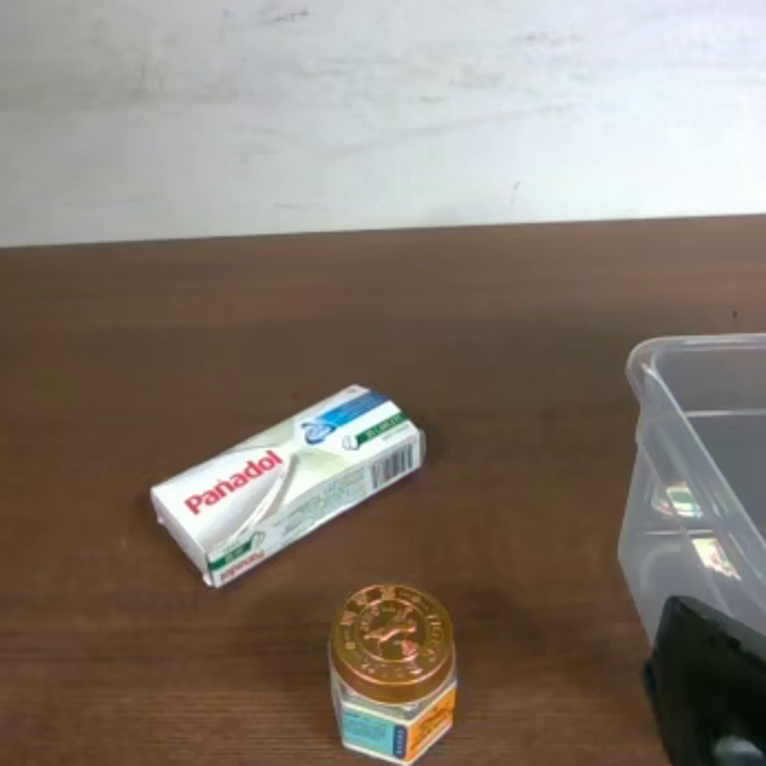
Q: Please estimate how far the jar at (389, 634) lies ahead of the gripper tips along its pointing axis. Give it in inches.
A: Approx. 3.8 inches.
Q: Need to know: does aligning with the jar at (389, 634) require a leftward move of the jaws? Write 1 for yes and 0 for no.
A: 0
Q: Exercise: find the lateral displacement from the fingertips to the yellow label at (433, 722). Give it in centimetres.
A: It's 4.0 centimetres to the right.
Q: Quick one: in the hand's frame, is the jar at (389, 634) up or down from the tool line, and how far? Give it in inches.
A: You'd move 3.8 inches down.
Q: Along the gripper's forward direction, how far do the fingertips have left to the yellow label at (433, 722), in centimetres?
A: 9.0 centimetres or so.
